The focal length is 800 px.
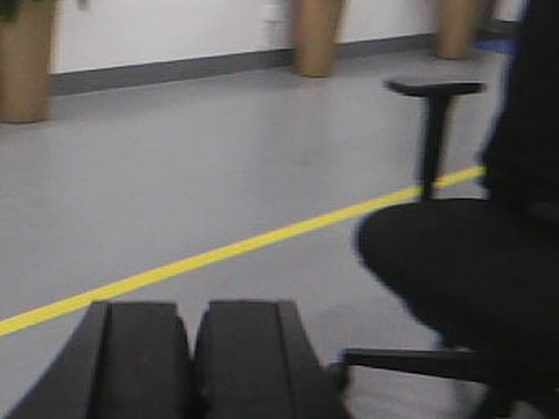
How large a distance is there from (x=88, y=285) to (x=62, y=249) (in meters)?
0.171

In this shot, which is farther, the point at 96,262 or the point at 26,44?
the point at 26,44

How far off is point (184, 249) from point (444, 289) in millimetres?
1001

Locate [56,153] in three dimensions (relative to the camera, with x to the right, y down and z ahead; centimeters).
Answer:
(-79.2, -19.5, 278.0)

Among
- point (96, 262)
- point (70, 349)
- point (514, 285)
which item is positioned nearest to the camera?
point (70, 349)

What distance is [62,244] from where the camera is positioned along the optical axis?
2161 millimetres

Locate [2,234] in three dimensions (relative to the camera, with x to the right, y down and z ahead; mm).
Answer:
(-768, 75, 2176)

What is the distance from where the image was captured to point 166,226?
2369 millimetres

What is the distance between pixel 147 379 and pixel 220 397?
1.0cm

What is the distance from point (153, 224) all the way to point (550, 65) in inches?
47.78

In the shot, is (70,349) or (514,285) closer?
(70,349)

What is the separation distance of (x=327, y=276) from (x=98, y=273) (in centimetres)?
60.7

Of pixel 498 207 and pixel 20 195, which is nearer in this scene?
pixel 498 207

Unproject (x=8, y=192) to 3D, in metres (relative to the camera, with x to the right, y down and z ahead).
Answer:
(-0.848, -0.049, 2.451)

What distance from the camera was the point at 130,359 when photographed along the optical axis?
10.6cm

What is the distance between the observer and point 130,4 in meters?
3.662

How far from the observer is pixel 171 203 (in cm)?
250.4

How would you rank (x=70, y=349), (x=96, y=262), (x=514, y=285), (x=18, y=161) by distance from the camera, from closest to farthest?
(x=70, y=349) < (x=514, y=285) < (x=96, y=262) < (x=18, y=161)

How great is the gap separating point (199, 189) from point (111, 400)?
251.8 cm

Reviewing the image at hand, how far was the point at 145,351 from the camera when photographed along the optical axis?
0.108 m

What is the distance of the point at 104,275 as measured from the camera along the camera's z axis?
2.052 meters

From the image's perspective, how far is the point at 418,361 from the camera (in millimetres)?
1639

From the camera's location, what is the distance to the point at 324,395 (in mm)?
102
